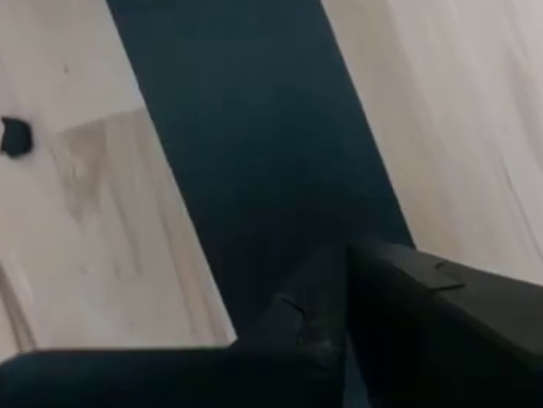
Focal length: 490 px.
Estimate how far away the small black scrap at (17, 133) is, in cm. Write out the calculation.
Real size ≈ 1.4 cm
Edge pixels: (17, 118), (17, 158)
Size in the image = 158 - 118 = 40 px
Distance = focal length * real size / size in the image = 490 * 1.4 / 40 = 17.1 cm
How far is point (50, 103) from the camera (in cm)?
16.8
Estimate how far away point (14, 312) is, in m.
0.17
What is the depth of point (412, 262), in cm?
8.4
